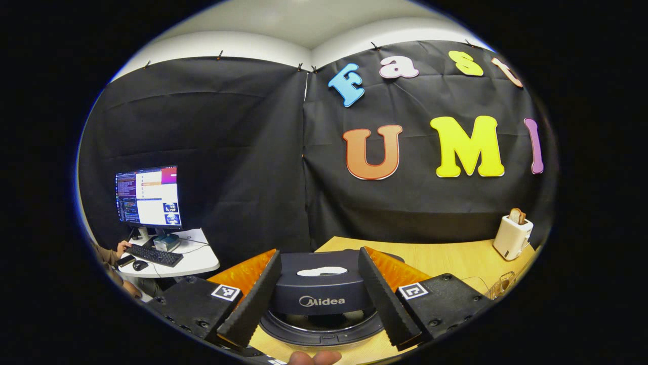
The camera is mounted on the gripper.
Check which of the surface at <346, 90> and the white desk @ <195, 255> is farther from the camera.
The surface at <346, 90> is further.

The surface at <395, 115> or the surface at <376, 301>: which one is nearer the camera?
That's the surface at <376, 301>.

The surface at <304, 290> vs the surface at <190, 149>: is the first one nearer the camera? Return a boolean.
true

